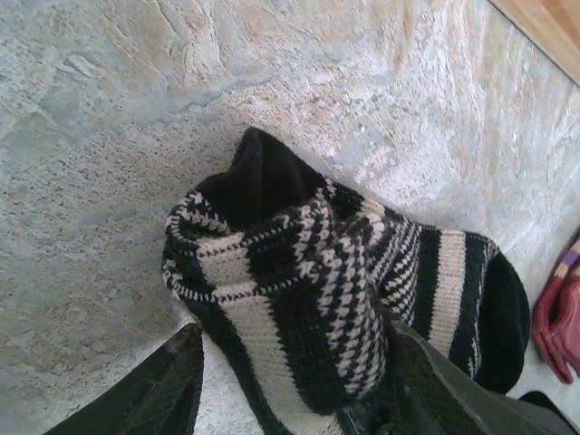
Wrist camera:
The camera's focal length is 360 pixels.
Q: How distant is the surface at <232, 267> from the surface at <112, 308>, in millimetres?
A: 41
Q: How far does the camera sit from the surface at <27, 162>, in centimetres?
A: 7.9
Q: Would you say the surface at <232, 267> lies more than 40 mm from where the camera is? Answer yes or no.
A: yes
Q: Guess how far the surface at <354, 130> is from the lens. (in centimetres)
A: 12.5
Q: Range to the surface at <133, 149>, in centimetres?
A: 9.0
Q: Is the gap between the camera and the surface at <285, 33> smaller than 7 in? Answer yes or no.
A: yes
